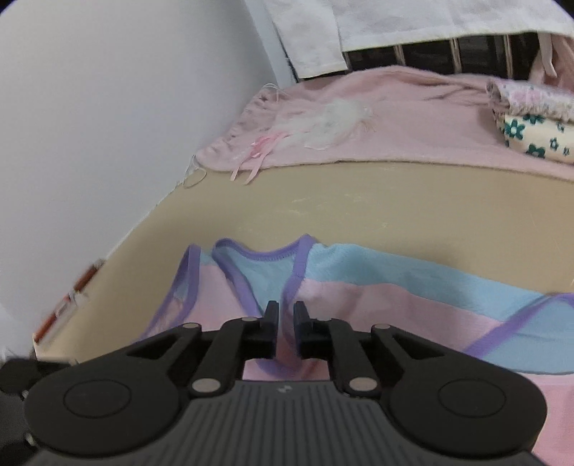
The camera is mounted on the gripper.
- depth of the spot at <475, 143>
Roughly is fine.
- 282 millimeters
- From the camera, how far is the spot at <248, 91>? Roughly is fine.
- 644 millimeters
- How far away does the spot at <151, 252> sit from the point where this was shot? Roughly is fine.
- 363 millimeters
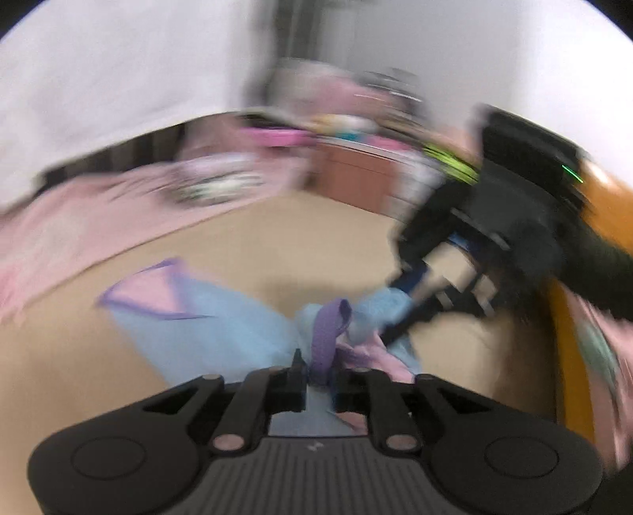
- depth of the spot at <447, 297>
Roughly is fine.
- 192 millimeters
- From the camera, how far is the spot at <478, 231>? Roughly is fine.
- 197 millimeters
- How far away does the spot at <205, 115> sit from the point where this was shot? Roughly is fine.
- 605 millimeters
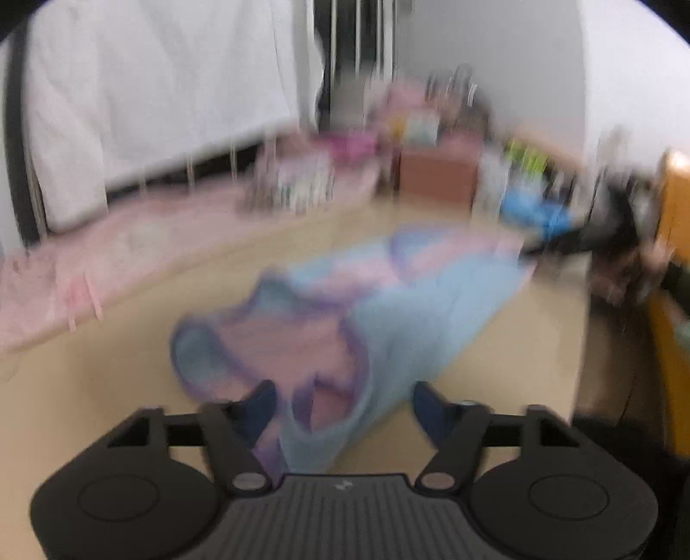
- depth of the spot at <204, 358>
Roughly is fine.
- 246 millimeters
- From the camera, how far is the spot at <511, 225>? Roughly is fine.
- 600 millimeters
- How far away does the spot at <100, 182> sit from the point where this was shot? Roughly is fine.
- 468 millimeters
